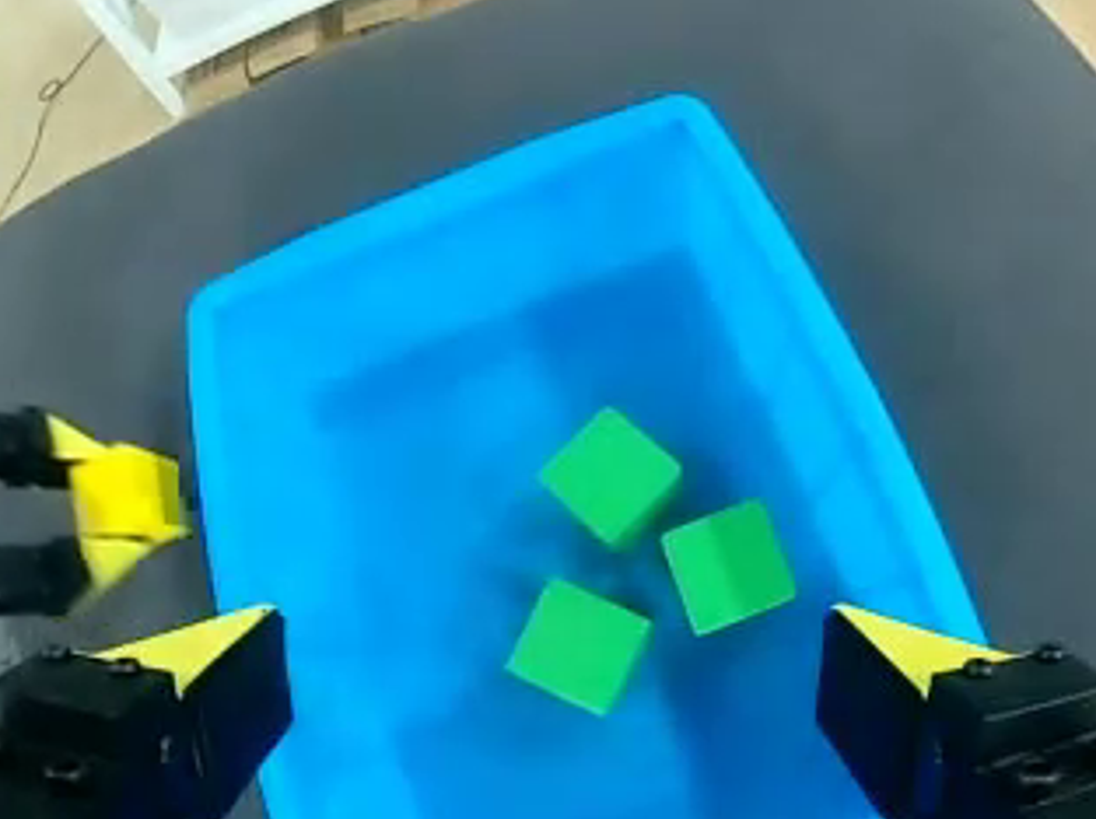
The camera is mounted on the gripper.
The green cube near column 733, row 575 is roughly 3cm across.
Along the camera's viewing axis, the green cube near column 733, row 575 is 19cm out.
